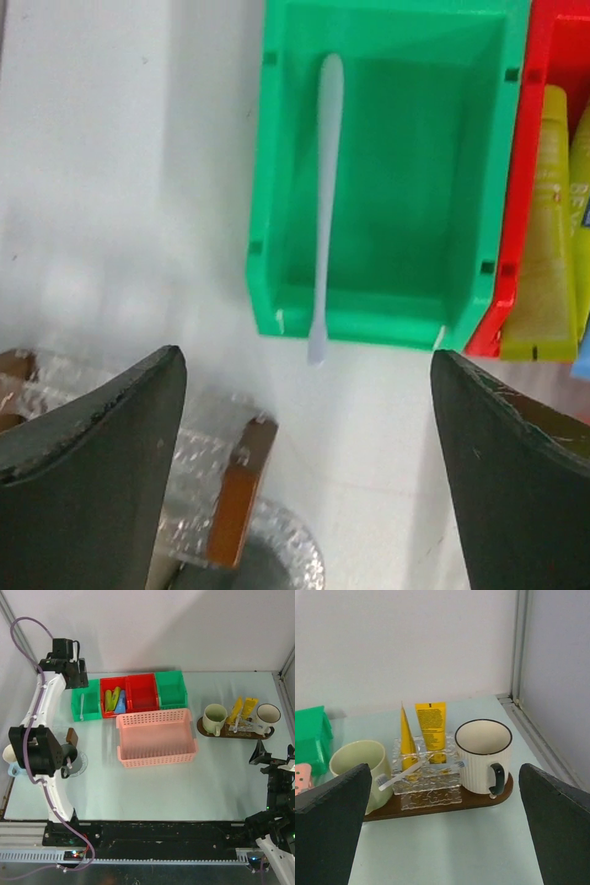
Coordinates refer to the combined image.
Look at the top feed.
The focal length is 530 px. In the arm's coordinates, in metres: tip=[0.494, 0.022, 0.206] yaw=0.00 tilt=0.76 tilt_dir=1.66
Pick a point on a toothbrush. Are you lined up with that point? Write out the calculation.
Toothbrush: pixel (325, 197)
Going straight down, the gripper lands at: (333, 295)
Gap right in the image ~ -0.004 m
Gap up in the image ~ 0.057 m
Image right, in the arm's axes = (cos(yaw), sin(yaw)) = (cos(0.00), sin(0.00)) = (1.000, 0.000)
Image up, in the arm's axes = (-sin(yaw), cos(yaw)) = (0.000, 1.000)
Move = gap right * image right + gap up * image up = -0.004 * (1.000, 0.000) + 0.057 * (0.000, 1.000) = (-0.004, 0.057) m
New position = tip + move = (0.494, 0.022) + (-0.004, 0.057) = (0.490, 0.079) m
Length of the move = sqrt((-0.004)**2 + 0.057**2) = 0.057 m
Lined up (within 0.02 m)? 0.057 >= 0.02, so no
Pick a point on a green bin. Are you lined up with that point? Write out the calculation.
Green bin: pixel (258, 184)
Going straight down, the gripper lands at: (333, 295)
Gap right in the image ~ -0.034 m
Gap up in the image ~ 0.060 m
Image right, in the arm's axes = (cos(yaw), sin(yaw)) = (cos(0.00), sin(0.00)) = (1.000, 0.000)
Image up, in the arm's axes = (-sin(yaw), cos(yaw)) = (0.000, 1.000)
Move = gap right * image right + gap up * image up = -0.034 * (1.000, 0.000) + 0.060 * (0.000, 1.000) = (-0.034, 0.060) m
New position = tip + move = (0.494, 0.022) + (-0.034, 0.060) = (0.460, 0.082) m
Length of the move = sqrt((-0.034)**2 + 0.060**2) = 0.069 m
Lined up (within 0.02 m)? 0.069 >= 0.02, so no
